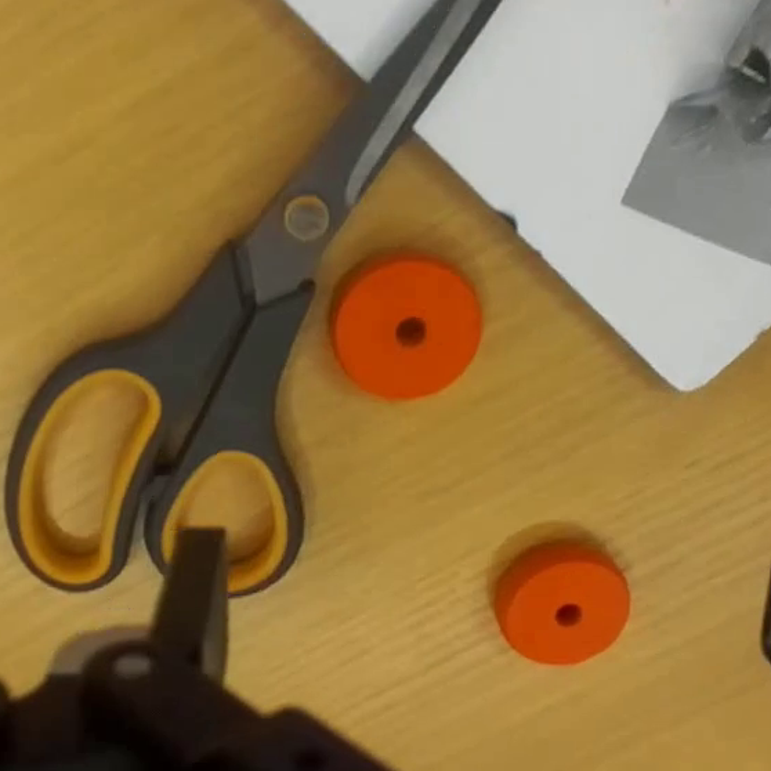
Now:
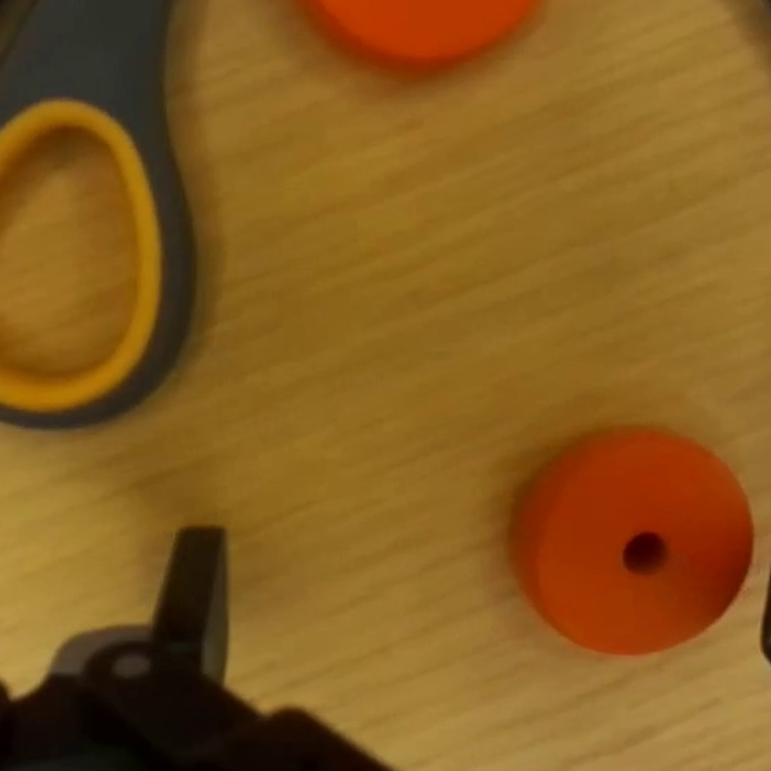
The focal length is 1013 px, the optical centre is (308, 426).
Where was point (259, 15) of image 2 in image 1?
[320, 373]
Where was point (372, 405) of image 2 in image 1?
[406, 551]
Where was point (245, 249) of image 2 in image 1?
[326, 485]
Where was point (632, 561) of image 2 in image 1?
[561, 618]
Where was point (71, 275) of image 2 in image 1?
[233, 512]
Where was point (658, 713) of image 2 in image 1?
[590, 685]
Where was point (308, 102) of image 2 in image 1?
[353, 410]
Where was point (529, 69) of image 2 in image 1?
[474, 375]
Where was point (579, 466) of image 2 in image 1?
[525, 576]
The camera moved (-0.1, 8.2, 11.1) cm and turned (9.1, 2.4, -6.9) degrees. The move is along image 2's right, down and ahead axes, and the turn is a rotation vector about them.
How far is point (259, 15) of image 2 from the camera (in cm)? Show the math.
Match in image 1: (320, 373)
Lens distortion: small
With the camera's turn undone = (320, 373) rotated by (-9.1, -2.4, 6.9) degrees = (274, 533)
Shift in y = 533 - 15 = 518 px
Pixels from centre = 533 - 426 = 107 px
Depth = (focal length * move down - pixels from centre * move ahead) / shift = (1013 * 8.2 - 107 * 11.1) / 518 = (8306.6 - 1187.7) / 518 = 7118.9 / 518 = 13.7 cm
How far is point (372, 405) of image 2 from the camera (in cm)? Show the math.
Match in image 1: (406, 551)
Lens distortion: small
With the camera's turn undone = (406, 551) rotated by (-9.1, -2.4, 6.9) degrees = (340, 727)
Shift in y = 727 - 405 = 322 px
Pixels from centre = 727 - 426 = 301 px
Depth = (focal length * move down - pixels from centre * move ahead) / shift = (1013 * 8.2 - 301 * 11.1) / 322 = (8306.6 - 3341.1) / 322 = 4965.5 / 322 = 15.4 cm
